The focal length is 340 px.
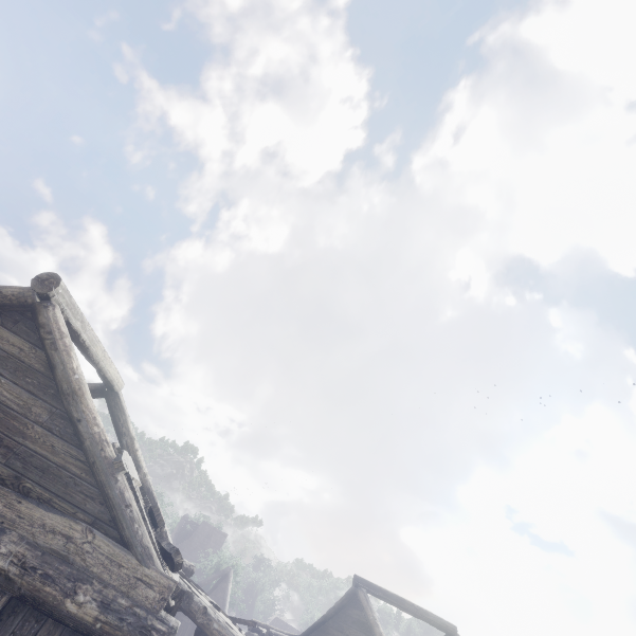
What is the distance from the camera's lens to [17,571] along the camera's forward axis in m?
3.97

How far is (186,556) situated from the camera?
145 ft

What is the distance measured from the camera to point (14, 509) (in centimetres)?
437

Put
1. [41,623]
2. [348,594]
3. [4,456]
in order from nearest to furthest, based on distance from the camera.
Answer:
[41,623]
[4,456]
[348,594]

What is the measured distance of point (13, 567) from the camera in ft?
13.0

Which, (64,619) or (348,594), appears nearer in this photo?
(64,619)

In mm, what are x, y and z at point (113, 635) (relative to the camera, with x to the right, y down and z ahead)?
(-2485, 3855, 4021)

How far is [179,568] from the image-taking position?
18.2 ft

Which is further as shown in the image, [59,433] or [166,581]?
[59,433]

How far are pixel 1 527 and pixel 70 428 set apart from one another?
4.42ft

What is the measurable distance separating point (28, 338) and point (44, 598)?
3716mm

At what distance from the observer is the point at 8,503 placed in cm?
439

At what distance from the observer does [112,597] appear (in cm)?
424

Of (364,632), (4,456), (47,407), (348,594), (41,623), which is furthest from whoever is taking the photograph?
(348,594)

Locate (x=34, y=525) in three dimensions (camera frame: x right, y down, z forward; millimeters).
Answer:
(-3733, 2729, 4348)

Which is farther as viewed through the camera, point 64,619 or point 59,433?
point 59,433

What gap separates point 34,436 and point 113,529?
1812 mm

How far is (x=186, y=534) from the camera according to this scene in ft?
163

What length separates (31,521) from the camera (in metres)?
4.36

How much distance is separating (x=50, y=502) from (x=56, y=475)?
337 mm

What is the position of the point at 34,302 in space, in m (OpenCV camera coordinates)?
(-4.79, -0.26, 5.62)

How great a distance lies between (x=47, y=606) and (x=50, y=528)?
2.80 ft

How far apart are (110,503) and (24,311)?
353cm
